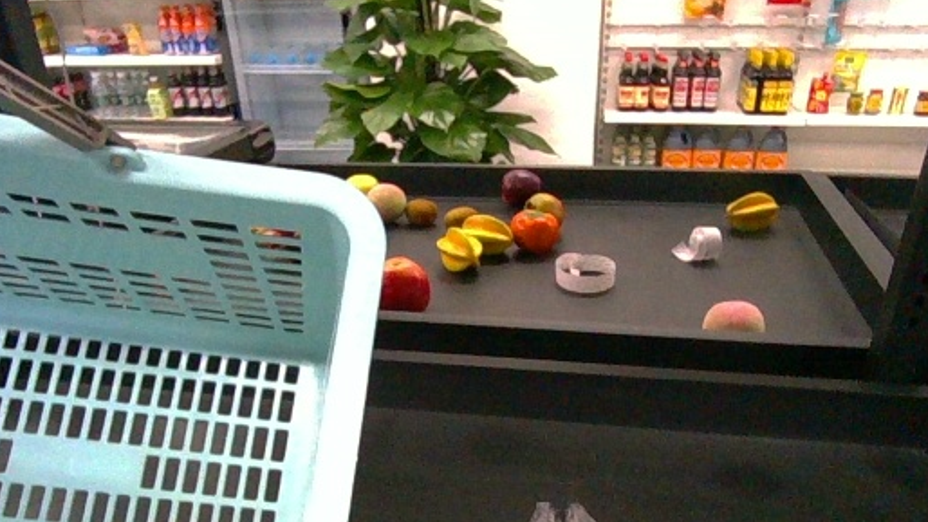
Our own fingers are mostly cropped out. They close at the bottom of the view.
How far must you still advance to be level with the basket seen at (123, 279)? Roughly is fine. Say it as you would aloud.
thirteen inches
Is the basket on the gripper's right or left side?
left
